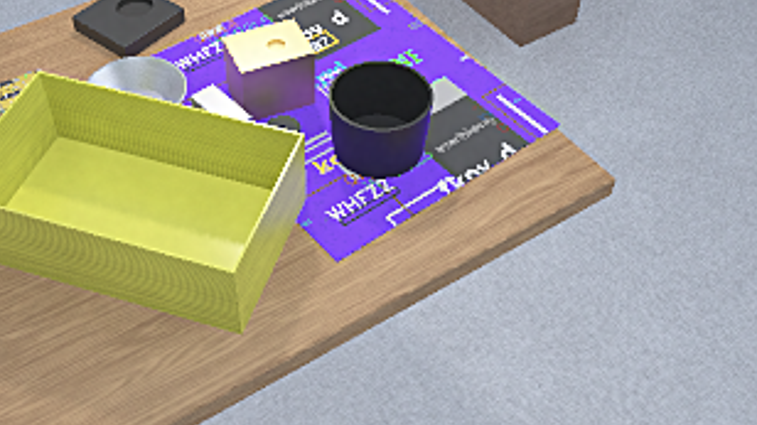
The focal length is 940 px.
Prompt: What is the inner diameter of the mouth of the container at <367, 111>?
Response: 4.0 inches.

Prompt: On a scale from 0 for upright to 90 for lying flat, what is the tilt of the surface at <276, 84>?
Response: 0 deg.

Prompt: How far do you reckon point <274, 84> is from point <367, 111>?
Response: 4.3 inches.

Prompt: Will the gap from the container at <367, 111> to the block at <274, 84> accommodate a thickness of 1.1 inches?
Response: Yes.

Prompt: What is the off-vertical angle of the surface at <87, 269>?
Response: 0 deg.

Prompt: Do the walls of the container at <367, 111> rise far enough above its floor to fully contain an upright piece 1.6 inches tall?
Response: Yes.

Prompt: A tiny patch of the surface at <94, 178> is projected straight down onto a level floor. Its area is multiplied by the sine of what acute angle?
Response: 90 deg.

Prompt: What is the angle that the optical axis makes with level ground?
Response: 49 deg.

